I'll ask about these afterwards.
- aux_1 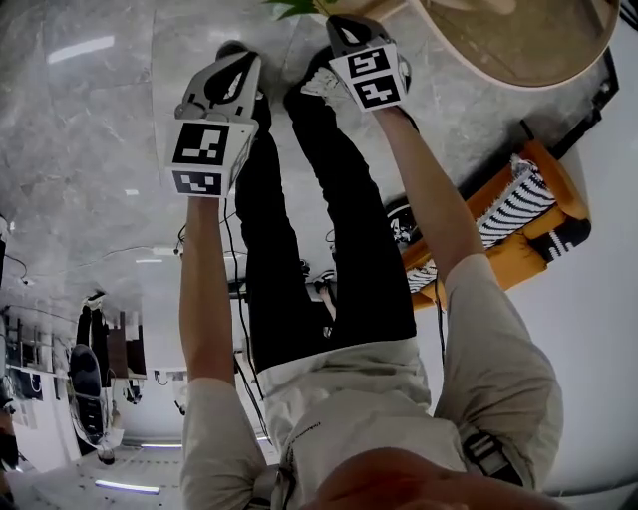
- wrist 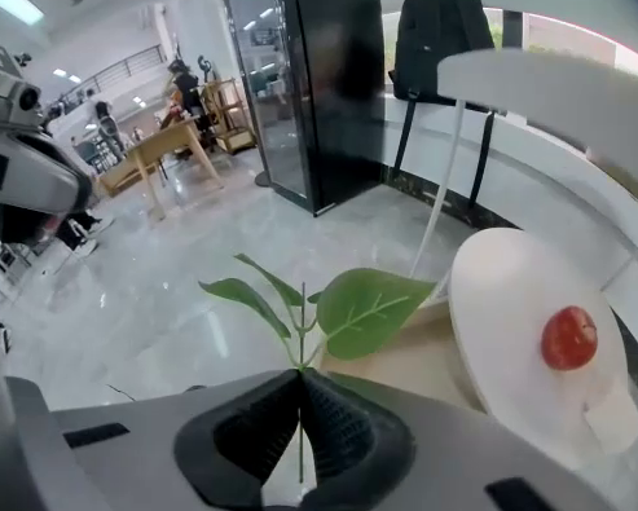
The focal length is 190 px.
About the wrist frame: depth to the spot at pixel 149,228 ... 97.5 cm
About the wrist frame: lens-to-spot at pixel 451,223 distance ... 72.1 cm
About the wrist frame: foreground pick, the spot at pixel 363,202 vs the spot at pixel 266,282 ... the spot at pixel 266,282
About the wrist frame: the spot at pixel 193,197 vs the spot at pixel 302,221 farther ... the spot at pixel 193,197
